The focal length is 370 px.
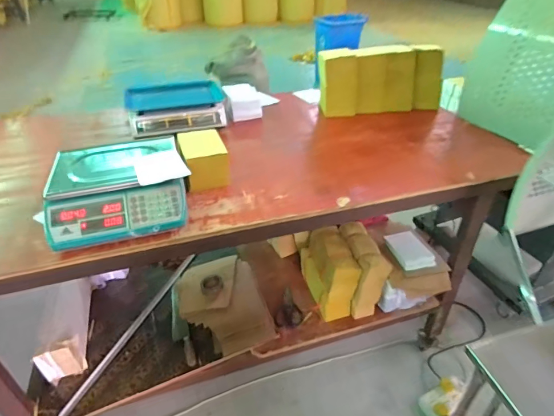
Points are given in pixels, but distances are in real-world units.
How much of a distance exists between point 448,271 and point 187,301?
33.67 inches

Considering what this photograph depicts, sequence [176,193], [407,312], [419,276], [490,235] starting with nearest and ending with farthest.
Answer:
[176,193] < [419,276] < [407,312] < [490,235]

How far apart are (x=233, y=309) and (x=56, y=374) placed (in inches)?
21.44

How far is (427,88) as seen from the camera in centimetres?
136.8

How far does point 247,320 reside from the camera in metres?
1.183

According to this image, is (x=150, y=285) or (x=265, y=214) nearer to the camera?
(x=265, y=214)

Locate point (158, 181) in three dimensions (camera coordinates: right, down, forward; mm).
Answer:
(-270, -60, 838)

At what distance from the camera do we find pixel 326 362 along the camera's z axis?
1.467 m

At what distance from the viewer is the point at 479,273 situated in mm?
1607

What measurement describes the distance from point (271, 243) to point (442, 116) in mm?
815

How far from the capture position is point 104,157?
0.876m

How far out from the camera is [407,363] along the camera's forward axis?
1509 mm

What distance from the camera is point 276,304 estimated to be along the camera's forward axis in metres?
1.403

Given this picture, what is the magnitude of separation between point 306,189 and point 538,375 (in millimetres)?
725

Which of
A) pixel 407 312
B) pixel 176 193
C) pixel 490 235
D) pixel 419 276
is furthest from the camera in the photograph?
pixel 490 235

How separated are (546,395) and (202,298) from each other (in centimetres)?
94.5

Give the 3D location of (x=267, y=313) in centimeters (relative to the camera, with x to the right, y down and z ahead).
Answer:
(-3.0, 34.9, 121.0)

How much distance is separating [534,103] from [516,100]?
0.215 ft

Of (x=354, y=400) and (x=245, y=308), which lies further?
(x=354, y=400)

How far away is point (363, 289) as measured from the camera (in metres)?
1.215

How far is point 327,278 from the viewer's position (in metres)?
1.229

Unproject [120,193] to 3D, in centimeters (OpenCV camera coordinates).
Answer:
(-35.4, -3.3, 82.7)

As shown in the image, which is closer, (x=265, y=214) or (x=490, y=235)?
(x=265, y=214)
